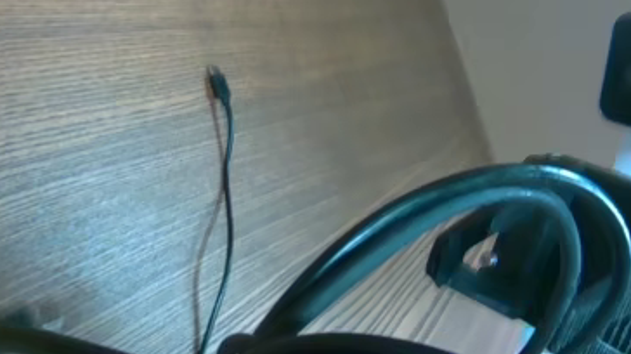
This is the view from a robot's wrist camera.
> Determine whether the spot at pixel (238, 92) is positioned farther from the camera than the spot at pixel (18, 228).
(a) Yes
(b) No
(a)
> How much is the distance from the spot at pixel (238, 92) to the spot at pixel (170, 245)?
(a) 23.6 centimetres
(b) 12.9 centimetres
(b)
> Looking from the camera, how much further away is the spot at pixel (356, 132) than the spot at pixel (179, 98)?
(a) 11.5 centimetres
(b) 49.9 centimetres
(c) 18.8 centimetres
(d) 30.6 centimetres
(c)
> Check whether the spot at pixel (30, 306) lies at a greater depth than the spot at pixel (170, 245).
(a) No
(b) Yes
(a)
